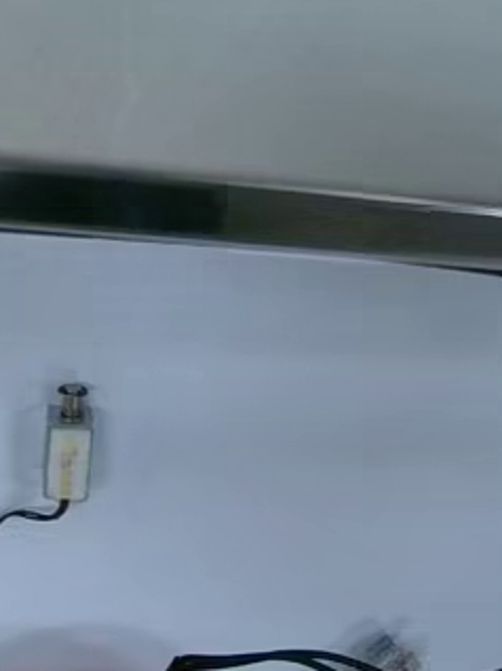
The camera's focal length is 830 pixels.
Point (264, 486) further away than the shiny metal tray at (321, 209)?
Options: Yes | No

Yes

